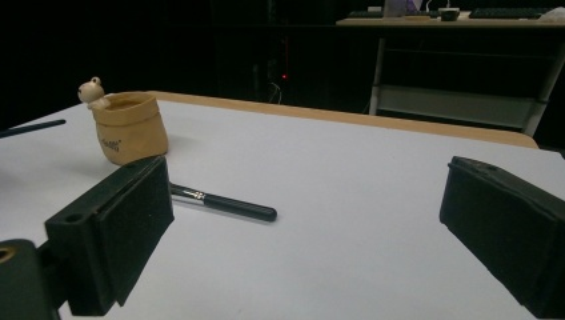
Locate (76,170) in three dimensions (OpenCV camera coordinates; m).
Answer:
(-0.261, 0.013, 0.365)

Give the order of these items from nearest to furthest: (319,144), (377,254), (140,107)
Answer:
(377,254), (140,107), (319,144)

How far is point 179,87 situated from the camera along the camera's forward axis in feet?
4.637

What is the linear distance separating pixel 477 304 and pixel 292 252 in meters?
0.129

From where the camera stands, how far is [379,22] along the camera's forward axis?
111.3 cm

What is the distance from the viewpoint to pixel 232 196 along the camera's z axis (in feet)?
0.986

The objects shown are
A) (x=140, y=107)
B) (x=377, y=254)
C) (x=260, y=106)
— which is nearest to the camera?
(x=377, y=254)

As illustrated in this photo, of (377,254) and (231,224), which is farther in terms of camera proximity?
(231,224)

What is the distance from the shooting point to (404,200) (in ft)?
0.921

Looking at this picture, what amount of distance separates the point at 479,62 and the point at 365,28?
706mm

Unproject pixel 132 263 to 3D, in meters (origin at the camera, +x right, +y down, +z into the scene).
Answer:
(-0.037, 0.026, 0.072)

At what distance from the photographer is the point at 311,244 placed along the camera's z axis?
23.9 centimetres

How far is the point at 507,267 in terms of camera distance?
0.073 meters

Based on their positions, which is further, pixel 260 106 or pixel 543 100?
pixel 543 100

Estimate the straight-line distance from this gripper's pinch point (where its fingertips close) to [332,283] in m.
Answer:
0.127

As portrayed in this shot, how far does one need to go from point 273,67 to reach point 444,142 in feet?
5.812

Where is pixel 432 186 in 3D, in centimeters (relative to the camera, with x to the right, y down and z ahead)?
(15.5, 2.7, 29.8)

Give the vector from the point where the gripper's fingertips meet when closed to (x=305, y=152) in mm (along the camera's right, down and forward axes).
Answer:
(22, -16, 260)

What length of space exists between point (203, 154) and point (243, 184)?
0.319ft

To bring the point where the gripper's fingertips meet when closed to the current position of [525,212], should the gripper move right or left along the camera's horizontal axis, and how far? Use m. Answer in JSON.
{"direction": "right", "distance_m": 0.048}

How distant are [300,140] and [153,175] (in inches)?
12.95

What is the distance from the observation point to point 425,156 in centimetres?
34.7

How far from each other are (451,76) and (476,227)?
1.648m

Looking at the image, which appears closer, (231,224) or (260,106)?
(231,224)

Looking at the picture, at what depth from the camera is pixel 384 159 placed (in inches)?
13.74

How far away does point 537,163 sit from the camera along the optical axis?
0.324m

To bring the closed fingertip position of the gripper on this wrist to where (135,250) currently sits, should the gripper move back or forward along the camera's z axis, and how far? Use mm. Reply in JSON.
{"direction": "back", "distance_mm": 39}
